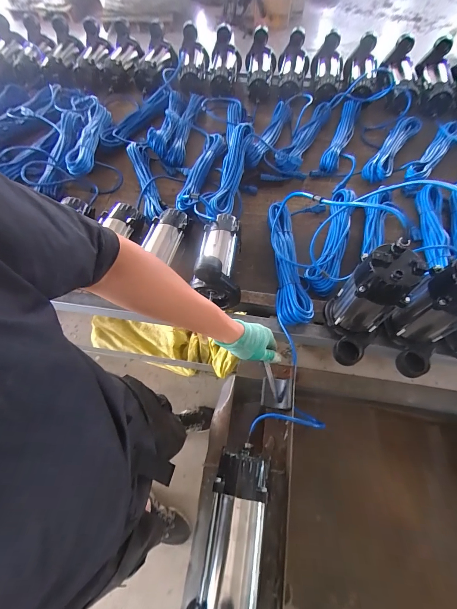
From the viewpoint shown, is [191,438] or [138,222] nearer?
[138,222]

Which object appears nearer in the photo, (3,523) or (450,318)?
(3,523)

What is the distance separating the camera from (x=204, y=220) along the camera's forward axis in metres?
0.743

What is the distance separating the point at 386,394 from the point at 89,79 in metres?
1.406

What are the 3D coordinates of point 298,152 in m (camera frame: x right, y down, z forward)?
(0.216, -0.470, 0.869)

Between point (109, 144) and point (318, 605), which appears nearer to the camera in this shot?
point (318, 605)

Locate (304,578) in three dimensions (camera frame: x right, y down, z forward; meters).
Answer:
(0.160, 0.576, 0.589)

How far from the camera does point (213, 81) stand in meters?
1.004

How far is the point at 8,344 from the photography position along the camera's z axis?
20.6 centimetres

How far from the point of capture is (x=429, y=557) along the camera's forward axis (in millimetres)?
579

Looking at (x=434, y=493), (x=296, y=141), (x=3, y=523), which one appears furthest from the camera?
(x=296, y=141)

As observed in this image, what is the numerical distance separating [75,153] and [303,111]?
71.9cm

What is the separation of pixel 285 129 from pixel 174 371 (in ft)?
3.592

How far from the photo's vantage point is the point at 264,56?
1017 mm

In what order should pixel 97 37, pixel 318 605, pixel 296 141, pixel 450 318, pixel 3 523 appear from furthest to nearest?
pixel 97 37, pixel 296 141, pixel 318 605, pixel 450 318, pixel 3 523

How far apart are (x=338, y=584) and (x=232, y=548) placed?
14.54 inches

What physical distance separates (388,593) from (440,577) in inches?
4.21

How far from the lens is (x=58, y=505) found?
0.237 metres

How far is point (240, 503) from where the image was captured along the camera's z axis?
0.426 metres

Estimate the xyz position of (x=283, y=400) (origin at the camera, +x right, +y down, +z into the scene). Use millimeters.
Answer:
(110, 193, 560)

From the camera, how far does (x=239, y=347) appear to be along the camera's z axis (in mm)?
507

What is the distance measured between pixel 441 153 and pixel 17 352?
1.142 meters

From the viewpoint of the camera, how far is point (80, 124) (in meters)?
0.928
